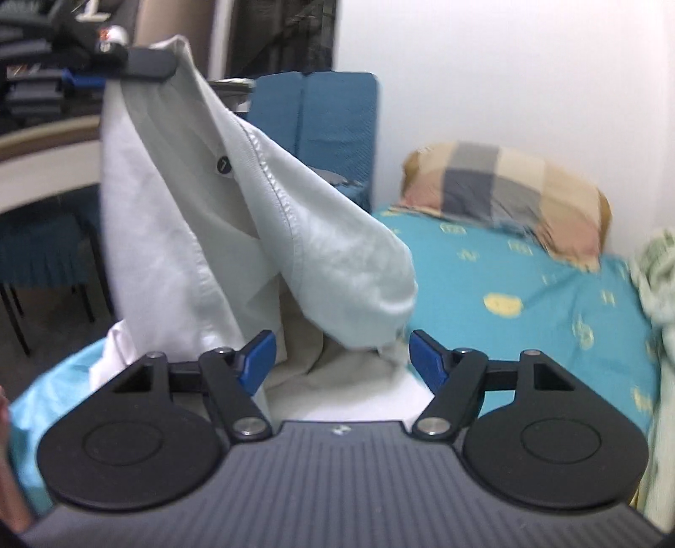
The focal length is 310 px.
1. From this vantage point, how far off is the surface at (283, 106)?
approximately 1340 mm
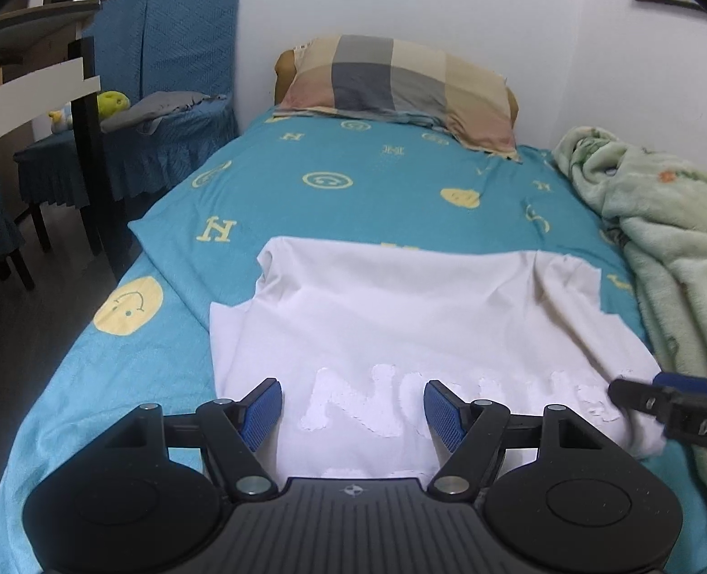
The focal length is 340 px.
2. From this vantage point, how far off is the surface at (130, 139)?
approximately 717 mm
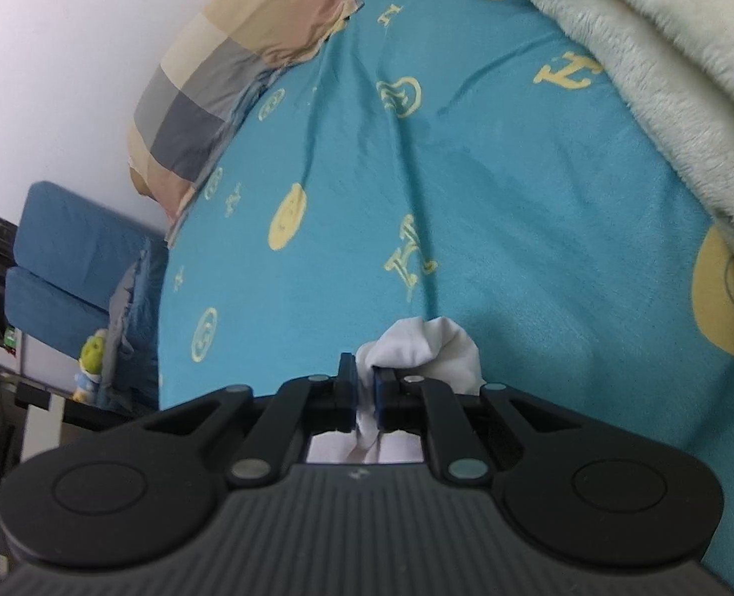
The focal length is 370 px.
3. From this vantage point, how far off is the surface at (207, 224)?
approximately 597 mm
